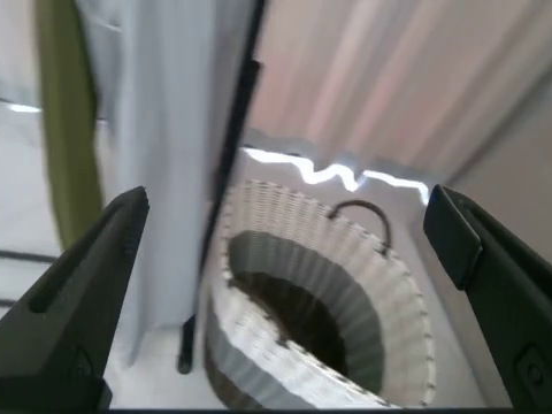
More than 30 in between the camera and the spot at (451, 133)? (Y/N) Y
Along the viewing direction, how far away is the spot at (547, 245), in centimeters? about 104.7 cm
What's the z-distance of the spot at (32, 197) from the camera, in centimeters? about 114.2 cm
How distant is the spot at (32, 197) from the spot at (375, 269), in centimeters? about 106.0 cm
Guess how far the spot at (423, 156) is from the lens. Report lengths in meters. about 1.703 m
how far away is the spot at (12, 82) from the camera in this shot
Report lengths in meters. about 1.342 m
